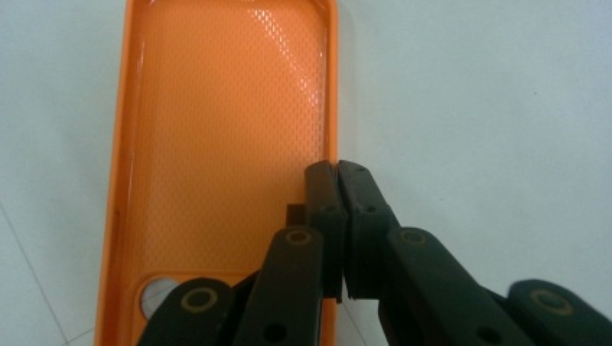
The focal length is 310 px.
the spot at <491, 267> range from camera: 117 millimeters
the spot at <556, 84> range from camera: 123 millimeters
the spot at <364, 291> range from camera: 75 millimeters
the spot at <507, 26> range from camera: 124 millimeters
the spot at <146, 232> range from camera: 96 millimeters
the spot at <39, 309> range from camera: 112 millimeters
